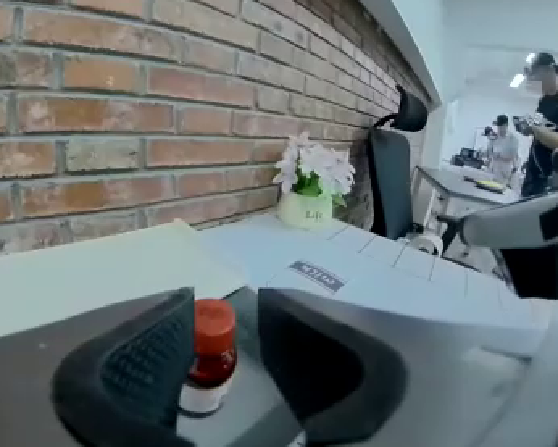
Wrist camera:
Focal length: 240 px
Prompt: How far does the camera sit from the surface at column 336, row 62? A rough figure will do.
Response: 26 in.

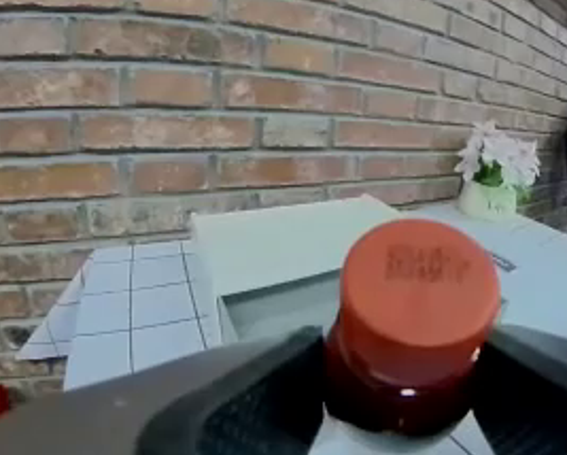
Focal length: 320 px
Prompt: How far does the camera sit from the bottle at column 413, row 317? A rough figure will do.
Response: 2 in.

